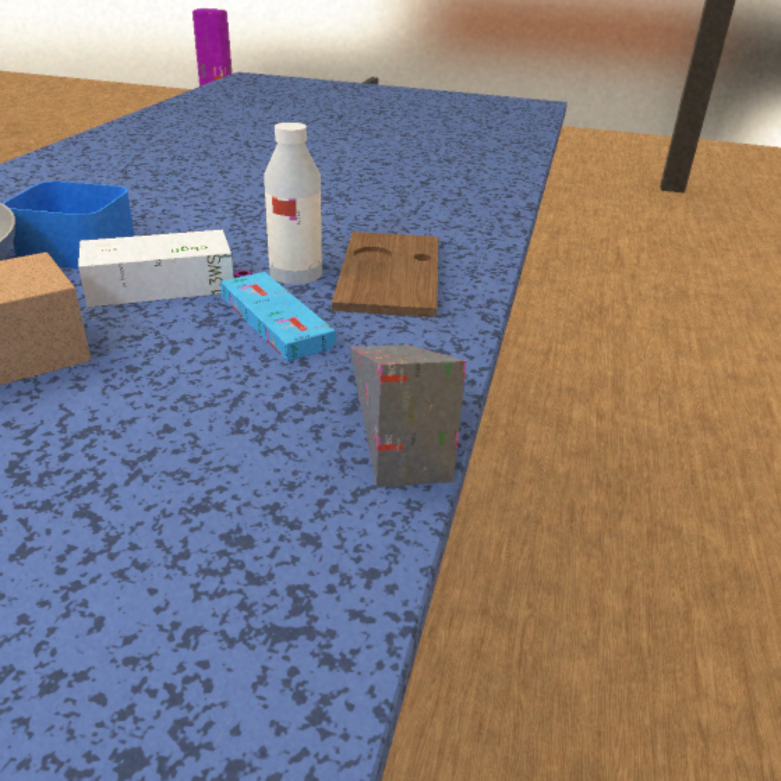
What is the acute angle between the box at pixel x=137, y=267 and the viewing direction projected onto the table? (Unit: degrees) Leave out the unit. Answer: 70
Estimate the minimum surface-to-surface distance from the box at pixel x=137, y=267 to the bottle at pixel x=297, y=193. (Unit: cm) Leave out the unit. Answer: 4.2
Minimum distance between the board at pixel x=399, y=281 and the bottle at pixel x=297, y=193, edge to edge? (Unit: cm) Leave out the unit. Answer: 2.1
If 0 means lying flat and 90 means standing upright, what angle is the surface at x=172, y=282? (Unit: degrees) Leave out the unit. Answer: 90
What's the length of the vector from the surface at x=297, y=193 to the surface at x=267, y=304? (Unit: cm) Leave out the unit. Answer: 11.8
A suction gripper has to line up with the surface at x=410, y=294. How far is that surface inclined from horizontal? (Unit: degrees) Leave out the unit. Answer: 0
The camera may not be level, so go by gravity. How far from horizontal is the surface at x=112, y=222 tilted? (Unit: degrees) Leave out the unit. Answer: 90
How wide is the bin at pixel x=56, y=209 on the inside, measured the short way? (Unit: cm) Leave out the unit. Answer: 9.2
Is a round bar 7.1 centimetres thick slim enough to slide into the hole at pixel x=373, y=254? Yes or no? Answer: No.
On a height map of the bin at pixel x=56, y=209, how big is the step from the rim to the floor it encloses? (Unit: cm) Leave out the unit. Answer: 5.8
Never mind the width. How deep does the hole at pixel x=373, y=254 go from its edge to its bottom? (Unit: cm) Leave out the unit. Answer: 0.6
